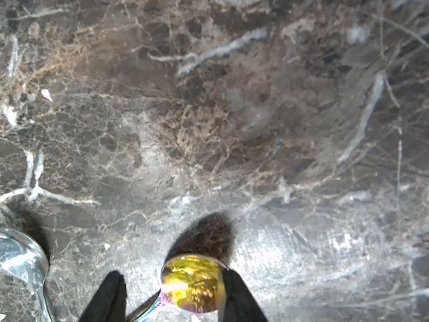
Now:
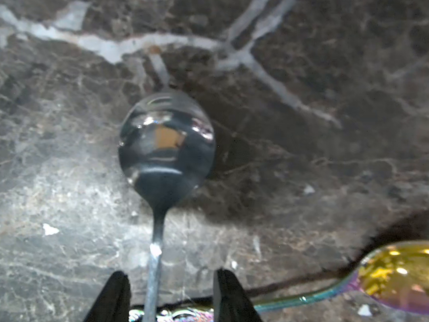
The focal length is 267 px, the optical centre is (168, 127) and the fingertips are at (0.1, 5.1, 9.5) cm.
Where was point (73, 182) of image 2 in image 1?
[0, 284]
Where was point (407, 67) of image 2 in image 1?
[111, 158]
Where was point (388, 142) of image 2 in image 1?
[130, 201]
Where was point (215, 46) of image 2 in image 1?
[24, 190]
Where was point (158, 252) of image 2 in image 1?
[53, 314]
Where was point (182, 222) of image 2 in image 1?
[56, 290]
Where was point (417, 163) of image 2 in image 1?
[154, 206]
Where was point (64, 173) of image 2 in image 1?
out of view
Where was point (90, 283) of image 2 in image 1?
out of view
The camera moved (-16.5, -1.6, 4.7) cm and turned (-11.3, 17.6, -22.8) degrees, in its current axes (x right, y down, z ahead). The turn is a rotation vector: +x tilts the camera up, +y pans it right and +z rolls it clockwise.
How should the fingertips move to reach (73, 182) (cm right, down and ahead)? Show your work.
Match in image 1: (0, 284)
Lens distortion: small
Corrected for the turn = (0, 284) rotated by (11.3, -17.6, 22.8) degrees = (-180, 148)
Shift in x = -180 - 73 = -253 px
Pixels from centre = -180 - 168 = -348 px
Depth = (focal length * move right - pixels from centre * move ahead) / shift = (267 * (-16.5) - (-348) * 4.7) / (-253) = (-4405.5 - (-1635.6)) / (-253) = -2769.9 / (-253) = 10.9 cm
Right of the camera = (x - centre x) * depth / focal length = (73 - 168) * 10.9 / 267 = -3.9 cm
Down from the camera = (y - centre y) * depth / focal length = (182 - 127) * 10.9 / 267 = 2.2 cm
From the fingertips = (right, down, depth) - fingertips = (-3.9, 2.2, 10.9) - (0.1, 5.1, 9.5) = (-4.0, -2.9, 1.4) cm
Between the fingers? no
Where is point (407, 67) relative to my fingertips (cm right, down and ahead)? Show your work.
Match in image 1: (111, 158)
Lens distortion: small
Corrected for the turn = (111, 158) rotated by (11.3, -17.6, 22.8) degrees = (20, 61)
Shift in x = 20 - 407 = -387 px
Pixels from centre = 20 - 168 = -148 px
Depth = (focal length * move right - pixels from centre * move ahead) / shift = (267 * (-16.5) - (-148) * 4.7) / (-387) = (-4405.5 - (-695.6)) / (-387) = -3709.9 / (-387) = 9.6 cm
Right of the camera ≈ 8.6 cm
Down from the camera ≈ -2.0 cm
From the fingertips = (right, down, depth) - fingertips = (8.6, -2.0, 9.6) - (0.1, 5.1, 9.5) = (8.5, -7.1, 0.1) cm
Between the fingers? no
